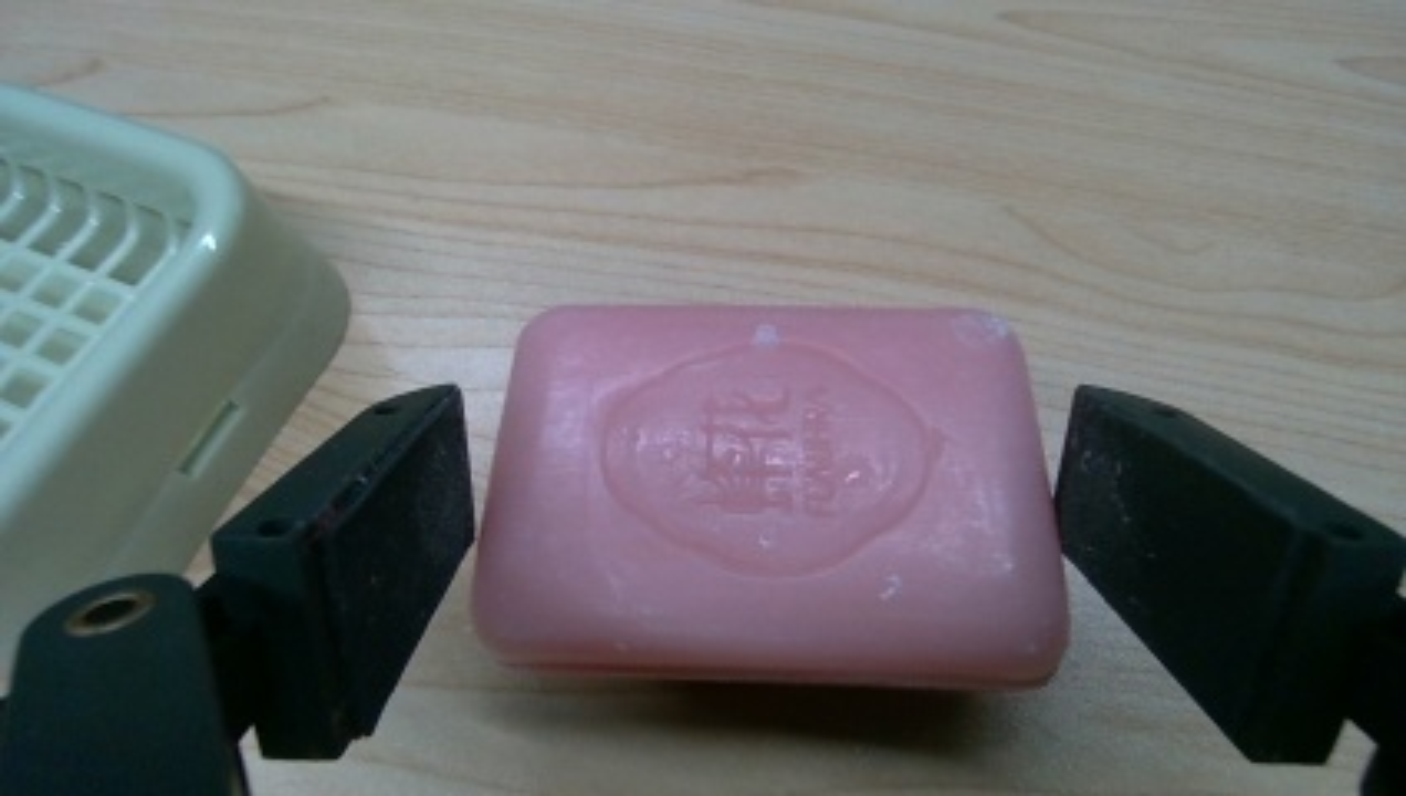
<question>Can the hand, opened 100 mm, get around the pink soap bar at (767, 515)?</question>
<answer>yep</answer>
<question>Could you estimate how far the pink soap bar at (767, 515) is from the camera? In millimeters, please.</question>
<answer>79 mm or so.</answer>
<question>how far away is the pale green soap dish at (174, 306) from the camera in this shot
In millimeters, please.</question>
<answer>About 108 mm.</answer>
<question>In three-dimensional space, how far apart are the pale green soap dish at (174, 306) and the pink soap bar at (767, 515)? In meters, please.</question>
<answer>About 0.095 m, straight-line.</answer>
